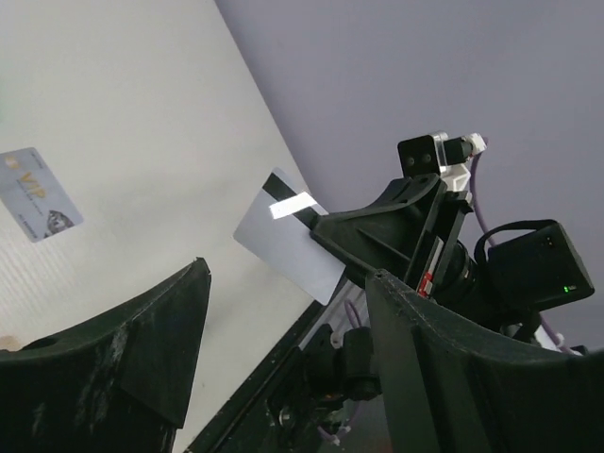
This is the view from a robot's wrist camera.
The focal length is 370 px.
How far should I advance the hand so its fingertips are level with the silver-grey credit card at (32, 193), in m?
0.166 meters.
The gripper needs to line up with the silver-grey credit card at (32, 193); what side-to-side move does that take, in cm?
24.9 centimeters to the left.
